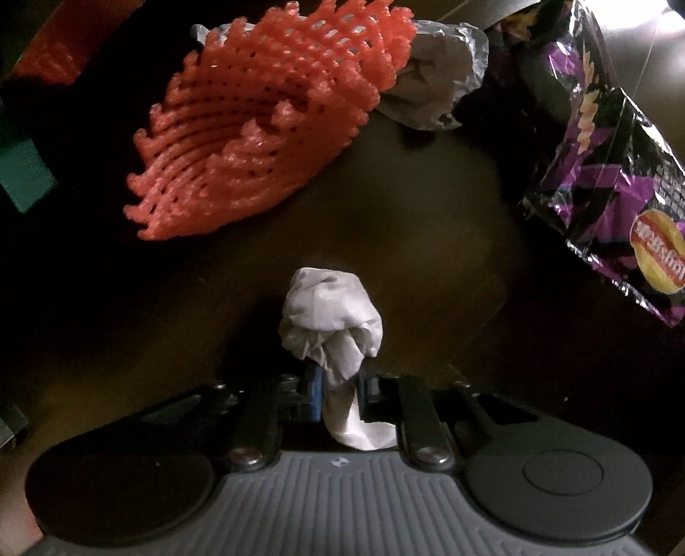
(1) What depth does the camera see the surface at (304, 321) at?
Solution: Estimated at 0.116 meters.
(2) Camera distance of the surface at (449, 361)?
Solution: It's about 0.154 meters away.
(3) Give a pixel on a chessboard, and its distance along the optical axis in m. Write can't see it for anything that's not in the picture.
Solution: can't see it
